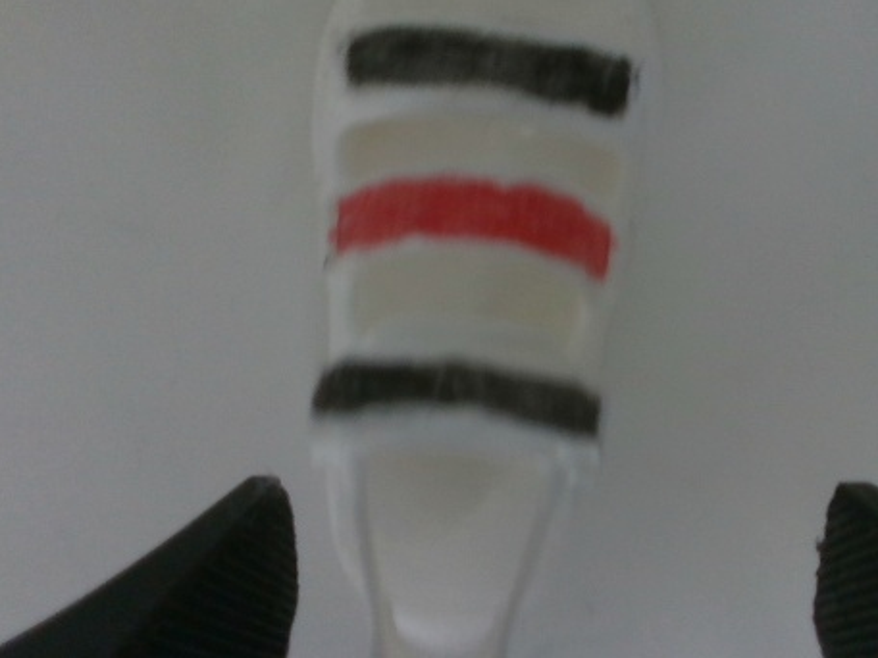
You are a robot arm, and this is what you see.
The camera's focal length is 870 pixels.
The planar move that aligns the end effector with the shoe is 1cm left and 4cm up.
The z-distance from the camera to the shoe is 12cm.
